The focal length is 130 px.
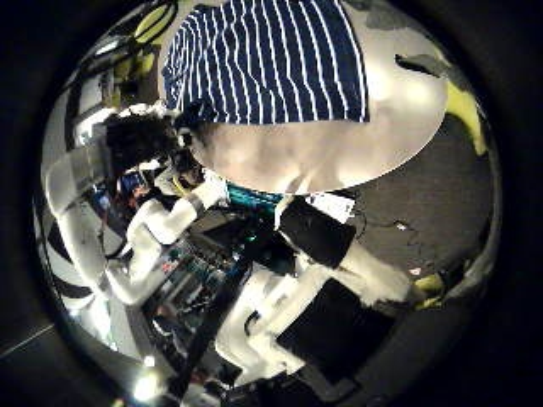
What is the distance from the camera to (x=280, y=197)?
0.438 m

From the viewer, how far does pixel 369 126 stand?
169 mm

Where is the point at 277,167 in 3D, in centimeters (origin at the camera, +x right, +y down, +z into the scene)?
(2.6, -8.1, 30.6)

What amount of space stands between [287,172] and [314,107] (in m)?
0.153

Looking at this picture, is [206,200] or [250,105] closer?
[250,105]

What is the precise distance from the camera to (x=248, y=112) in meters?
0.248

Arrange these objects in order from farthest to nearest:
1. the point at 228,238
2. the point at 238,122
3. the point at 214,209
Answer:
1. the point at 214,209
2. the point at 228,238
3. the point at 238,122

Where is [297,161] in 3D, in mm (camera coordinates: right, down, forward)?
(69, -86, 275)

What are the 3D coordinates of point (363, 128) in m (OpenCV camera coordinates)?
(0.176, -0.131, 0.176)

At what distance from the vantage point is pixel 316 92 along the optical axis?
0.567ft

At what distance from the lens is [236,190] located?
52.1cm

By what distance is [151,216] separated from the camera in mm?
330

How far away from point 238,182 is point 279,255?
274 millimetres

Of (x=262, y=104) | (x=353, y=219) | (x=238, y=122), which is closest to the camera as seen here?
(x=262, y=104)

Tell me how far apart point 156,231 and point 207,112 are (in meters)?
0.385

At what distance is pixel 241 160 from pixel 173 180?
4.851 ft

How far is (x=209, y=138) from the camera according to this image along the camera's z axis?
0.351 m

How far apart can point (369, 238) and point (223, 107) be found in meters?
1.557

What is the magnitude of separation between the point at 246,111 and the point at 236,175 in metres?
0.189

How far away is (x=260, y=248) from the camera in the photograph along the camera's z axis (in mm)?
420

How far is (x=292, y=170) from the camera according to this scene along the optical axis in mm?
293

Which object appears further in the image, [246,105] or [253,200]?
[253,200]

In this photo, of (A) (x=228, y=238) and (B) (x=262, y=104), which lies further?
(A) (x=228, y=238)
